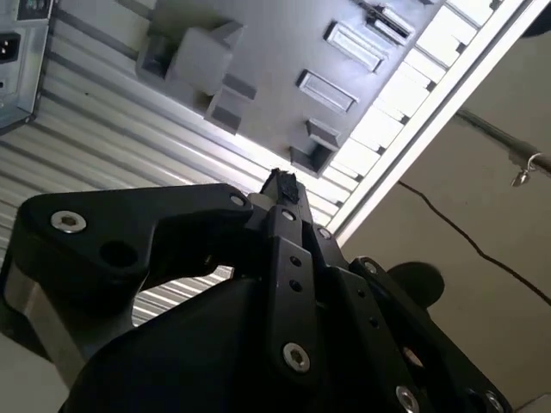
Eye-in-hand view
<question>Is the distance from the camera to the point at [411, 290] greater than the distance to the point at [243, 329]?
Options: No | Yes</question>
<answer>Yes</answer>
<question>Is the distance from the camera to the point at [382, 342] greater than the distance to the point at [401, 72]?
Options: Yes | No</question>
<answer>No</answer>
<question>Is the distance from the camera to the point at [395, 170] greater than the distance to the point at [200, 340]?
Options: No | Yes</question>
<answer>Yes</answer>
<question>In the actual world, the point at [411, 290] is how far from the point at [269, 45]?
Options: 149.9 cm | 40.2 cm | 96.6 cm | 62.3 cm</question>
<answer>149.9 cm</answer>
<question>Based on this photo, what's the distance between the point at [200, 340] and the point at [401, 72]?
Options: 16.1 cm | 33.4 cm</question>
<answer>33.4 cm</answer>
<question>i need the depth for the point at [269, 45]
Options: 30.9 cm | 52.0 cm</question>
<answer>30.9 cm</answer>
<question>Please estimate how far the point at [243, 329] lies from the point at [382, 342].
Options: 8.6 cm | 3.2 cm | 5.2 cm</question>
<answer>3.2 cm</answer>
